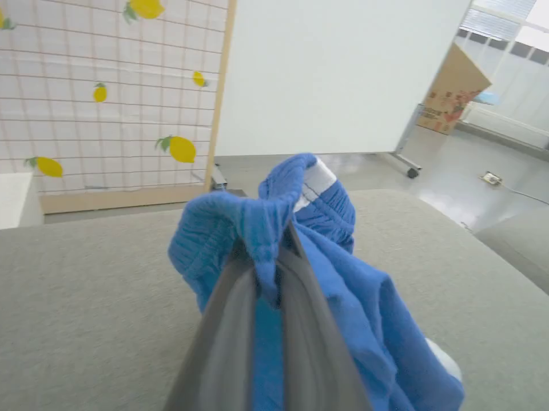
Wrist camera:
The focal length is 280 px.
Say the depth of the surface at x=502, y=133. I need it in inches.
I'd say 109.2 inches.

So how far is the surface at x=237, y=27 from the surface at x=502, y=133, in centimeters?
Somewhere around 306.4 centimeters.

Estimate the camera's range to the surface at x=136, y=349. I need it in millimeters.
Approximately 211 millimeters.

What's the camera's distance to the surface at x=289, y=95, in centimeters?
About 105.3 centimeters.

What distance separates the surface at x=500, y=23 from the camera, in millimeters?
2375 millimeters from the camera.

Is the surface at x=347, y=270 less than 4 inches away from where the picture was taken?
No

